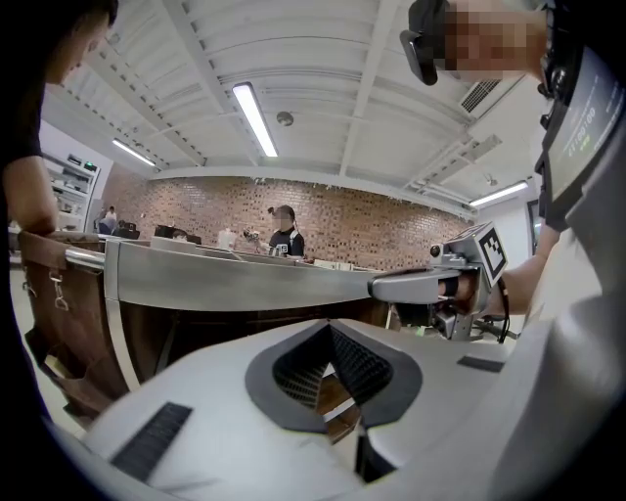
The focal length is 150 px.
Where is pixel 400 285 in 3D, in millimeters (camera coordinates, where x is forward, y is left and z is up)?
(141, -85, -38)

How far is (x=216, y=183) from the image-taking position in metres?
2.376

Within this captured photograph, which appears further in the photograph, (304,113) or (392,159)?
(392,159)

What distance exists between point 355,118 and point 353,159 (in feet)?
3.042

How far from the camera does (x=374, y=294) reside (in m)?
0.151

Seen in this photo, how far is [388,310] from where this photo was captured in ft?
1.677

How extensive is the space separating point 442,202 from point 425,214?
1.793 ft

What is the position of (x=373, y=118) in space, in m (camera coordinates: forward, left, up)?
(1.334, -0.621, 1.518)

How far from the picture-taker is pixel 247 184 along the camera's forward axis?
7.916 ft

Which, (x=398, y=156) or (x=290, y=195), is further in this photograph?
(x=290, y=195)

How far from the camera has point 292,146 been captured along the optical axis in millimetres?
2078

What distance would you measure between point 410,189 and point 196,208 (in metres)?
4.199

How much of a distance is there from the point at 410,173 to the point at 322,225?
5.936ft

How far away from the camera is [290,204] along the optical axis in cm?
246.7

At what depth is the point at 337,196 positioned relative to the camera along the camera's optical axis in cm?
253.2

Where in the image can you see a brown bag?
(59, 322)

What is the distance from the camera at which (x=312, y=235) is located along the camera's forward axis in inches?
97.34

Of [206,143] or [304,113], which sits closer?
[304,113]
